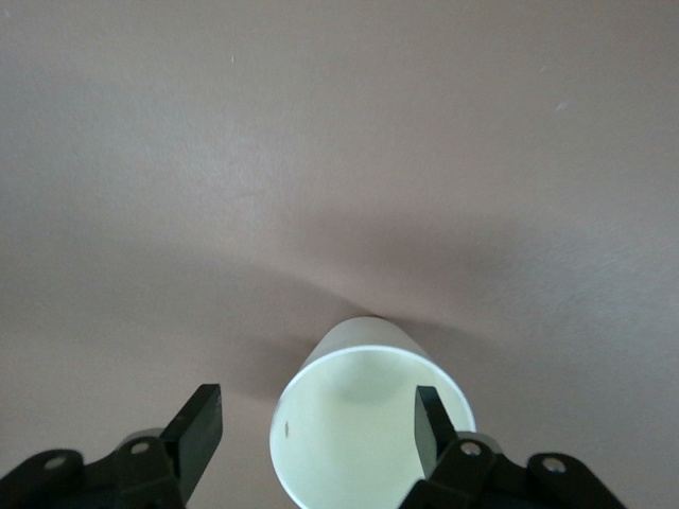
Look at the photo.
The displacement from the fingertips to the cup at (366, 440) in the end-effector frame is 0.9 inches to the right, 1.3 inches down and 1.6 inches forward.
